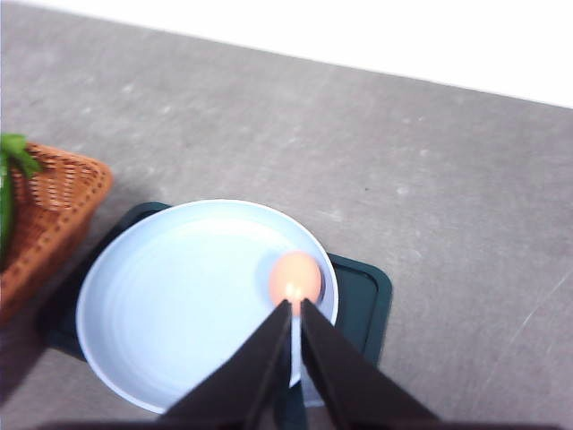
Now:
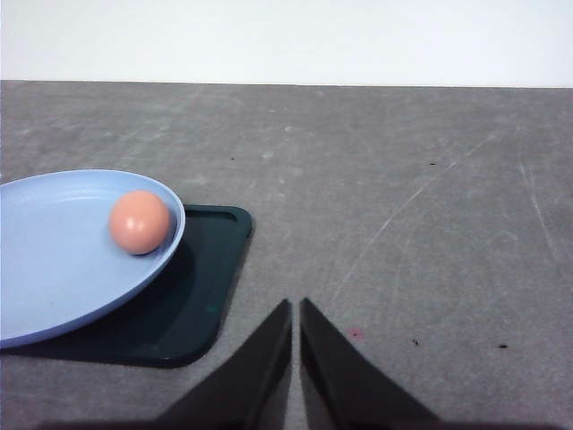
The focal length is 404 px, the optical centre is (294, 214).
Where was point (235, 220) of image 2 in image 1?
[375, 285]
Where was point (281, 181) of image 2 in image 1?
[418, 233]
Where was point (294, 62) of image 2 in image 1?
[437, 58]
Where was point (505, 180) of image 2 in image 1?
out of view
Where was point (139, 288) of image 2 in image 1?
hidden
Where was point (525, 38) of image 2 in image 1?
out of view
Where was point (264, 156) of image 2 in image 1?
[399, 191]
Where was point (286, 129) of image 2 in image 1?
[422, 153]
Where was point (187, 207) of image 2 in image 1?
[329, 256]
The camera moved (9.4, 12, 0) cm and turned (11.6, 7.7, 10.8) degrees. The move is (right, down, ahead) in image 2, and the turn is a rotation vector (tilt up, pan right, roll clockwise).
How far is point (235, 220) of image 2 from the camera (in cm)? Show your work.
Match in image 1: (375, 285)
Lens distortion: small
Without the rotation = (375, 285) rotated by (-11.6, -7.7, -10.8) degrees = (343, 359)
Disparity in y = 359 − 220 = 139 px
Pixels from centre = 359 − 214 = 145 px
Depth = (focal length × move down − pixels from centre × move ahead) / disparity = (404 × 12 − 145 × 0) / 139 = (4848 − 0) / 139 = 4848 / 139 = 34.9 cm
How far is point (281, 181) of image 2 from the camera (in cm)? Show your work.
Match in image 1: (418, 233)
Lens distortion: small
Without the rotation = (418, 233) rotated by (-11.6, -7.7, -10.8) degrees = (372, 296)
Disparity in y = 296 − 181 = 115 px
Pixels from centre = 296 − 214 = 82 px
Depth = (focal length × move down − pixels from centre × move ahead) / disparity = (404 × 12 − 82 × 0) / 115 = (4848 − 0) / 115 = 4848 / 115 = 42.2 cm
